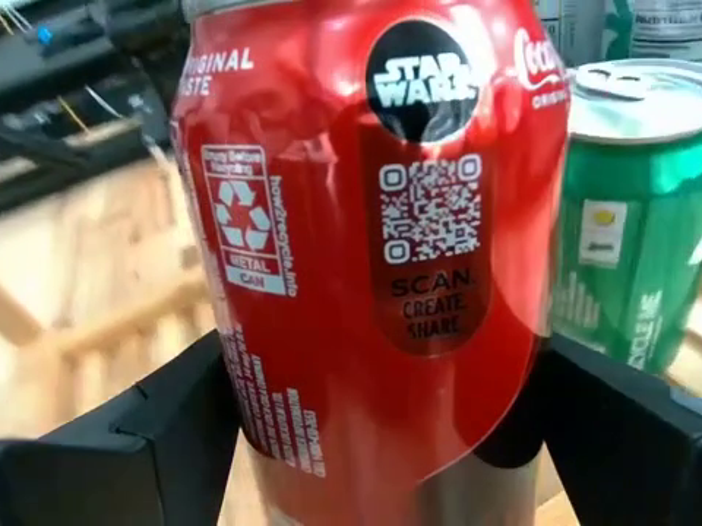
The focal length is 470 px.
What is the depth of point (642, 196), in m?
0.139
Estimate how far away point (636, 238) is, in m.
0.148
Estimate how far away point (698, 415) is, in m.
0.065
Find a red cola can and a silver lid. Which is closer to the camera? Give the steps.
Red cola can: at (369, 110), depth ≈ 5.9 cm
Silver lid: at (645, 100), depth ≈ 13.9 cm
Depths: 5.9 < 13.9
Closer: red cola can
